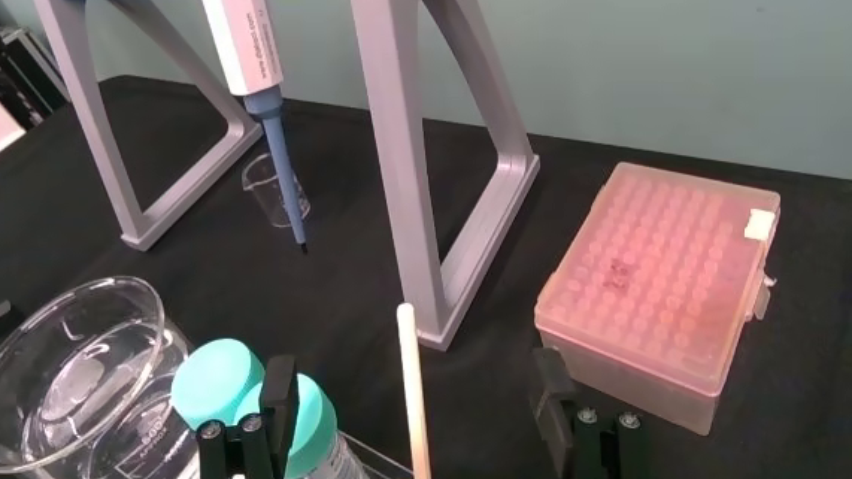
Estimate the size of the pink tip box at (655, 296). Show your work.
Real size: about 12.3 cm
Edges: (610, 392), (710, 180)
Apparent size = sqrt((710 - 610)^2 + (392 - 180)^2) = 234 px
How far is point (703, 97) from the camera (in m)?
0.680
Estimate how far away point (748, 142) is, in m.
0.690
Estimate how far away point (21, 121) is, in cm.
170.2
